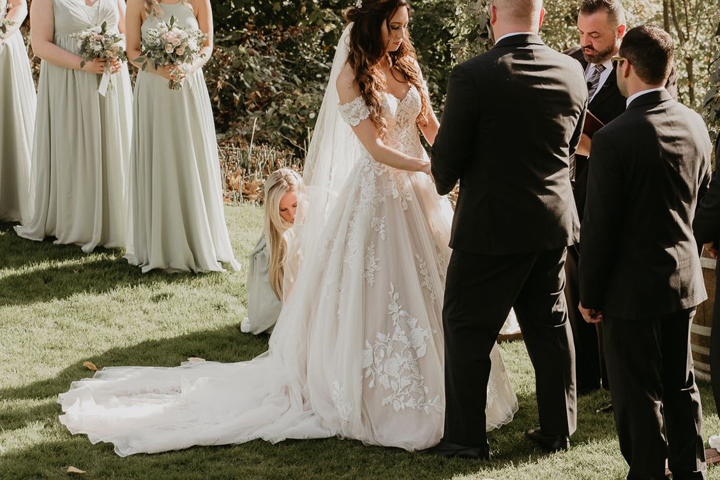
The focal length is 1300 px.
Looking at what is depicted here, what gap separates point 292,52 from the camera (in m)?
17.5

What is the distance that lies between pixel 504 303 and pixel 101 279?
13.0 feet

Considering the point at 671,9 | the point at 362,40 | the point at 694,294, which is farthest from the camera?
the point at 671,9

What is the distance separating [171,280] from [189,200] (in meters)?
0.56

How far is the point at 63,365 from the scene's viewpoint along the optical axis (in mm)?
7811

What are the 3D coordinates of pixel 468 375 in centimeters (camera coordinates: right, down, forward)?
(52, 65, 625)

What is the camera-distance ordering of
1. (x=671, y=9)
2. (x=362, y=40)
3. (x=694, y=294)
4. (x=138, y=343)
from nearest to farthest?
(x=694, y=294)
(x=362, y=40)
(x=138, y=343)
(x=671, y=9)

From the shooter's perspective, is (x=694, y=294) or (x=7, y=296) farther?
(x=7, y=296)

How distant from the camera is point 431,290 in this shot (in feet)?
22.0

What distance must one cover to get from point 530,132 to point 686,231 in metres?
0.92

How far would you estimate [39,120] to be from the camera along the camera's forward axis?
32.3 ft

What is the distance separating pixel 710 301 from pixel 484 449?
1552 millimetres

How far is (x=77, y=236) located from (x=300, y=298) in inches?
134

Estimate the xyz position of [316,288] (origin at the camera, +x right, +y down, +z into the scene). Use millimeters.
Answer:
(-220, 250, 6905)

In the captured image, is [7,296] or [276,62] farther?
[276,62]

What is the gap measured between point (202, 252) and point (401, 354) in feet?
10.2

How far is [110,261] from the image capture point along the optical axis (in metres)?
9.61

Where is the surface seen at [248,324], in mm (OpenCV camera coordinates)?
(-678, 522, 8298)

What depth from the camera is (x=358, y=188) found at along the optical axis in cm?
670

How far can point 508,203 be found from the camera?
19.4 feet

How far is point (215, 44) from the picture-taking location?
17.6m

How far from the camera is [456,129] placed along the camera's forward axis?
19.1ft
